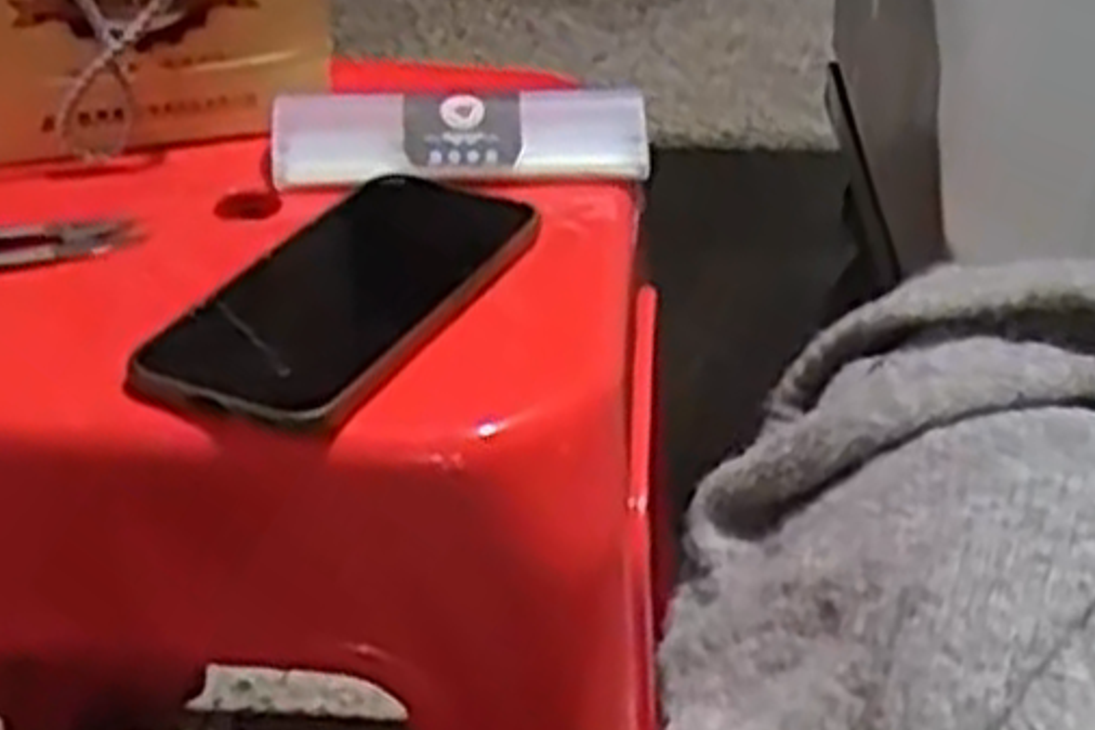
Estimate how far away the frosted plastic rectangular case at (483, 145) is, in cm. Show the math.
Endpoints: (270, 142), (648, 133)
Physical span: about 15.6 cm
Span in pixels = sqrt((648 - 270)^2 + (142 - 133)^2) = 378 px
Focal length: about 1560 px
Distance = focal length * physical span / span in pixels = 1560 * 15.6 / 378 = 64.4 cm
